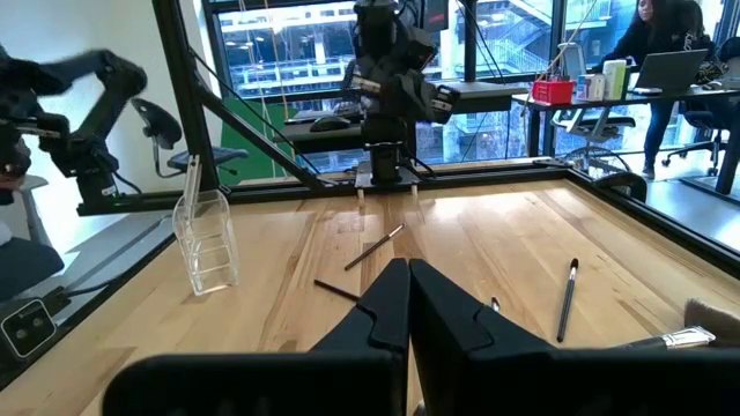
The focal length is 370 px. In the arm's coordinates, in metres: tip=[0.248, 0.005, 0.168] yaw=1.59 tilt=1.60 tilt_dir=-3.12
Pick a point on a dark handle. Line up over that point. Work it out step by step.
Dark handle: pixel (571, 282)
Where the gripper would land: below the picture
Error right in the picture ≈ 0.187 m
Error up in the picture ≈ 0.265 m
Picture right, in the arm's axes = (cos(yaw), sin(yaw)) = (cos(1.59), sin(1.59)) = (-0.019, 1.000)
Picture up, in the arm's axes = (-sin(yaw), cos(yaw)) = (-1.000, -0.019)
Move = error right × picture right + error up × picture up = 0.187 × (-0.019, 1.000) + 0.265 × (-1.000, -0.019) = (-0.269, 0.182) m
Goal = tip + move = (0.248, 0.005) + (-0.269, 0.182) = (-0.021, 0.187) m
Distance to move = √((-0.269)² + 0.182²) = 0.325 m
Lined up to begin with (within 0.02 m)? 0.325 ≥ 0.02, so no
